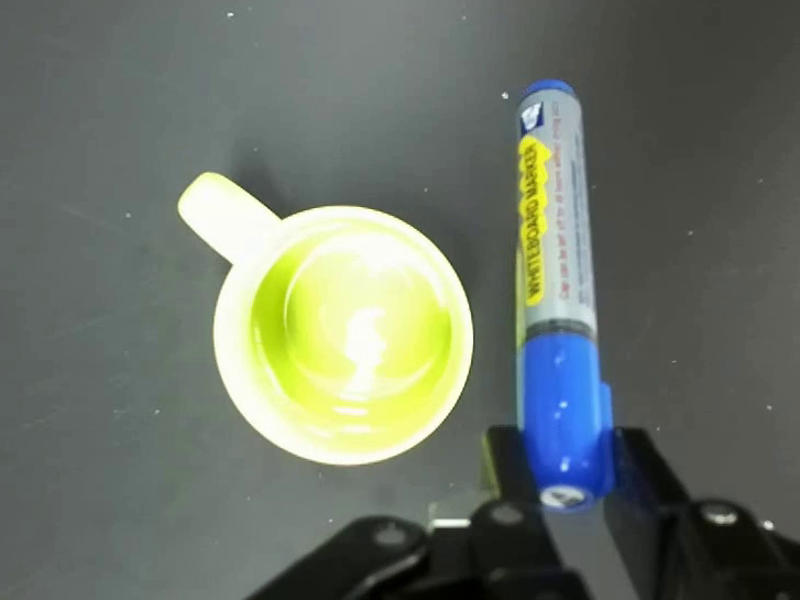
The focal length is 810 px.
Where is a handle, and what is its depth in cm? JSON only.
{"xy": [223, 214], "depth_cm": 28.5}
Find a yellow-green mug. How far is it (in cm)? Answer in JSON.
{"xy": [340, 329], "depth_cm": 35.8}
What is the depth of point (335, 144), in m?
0.352
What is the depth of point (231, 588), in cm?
39.0
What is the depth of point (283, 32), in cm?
34.4
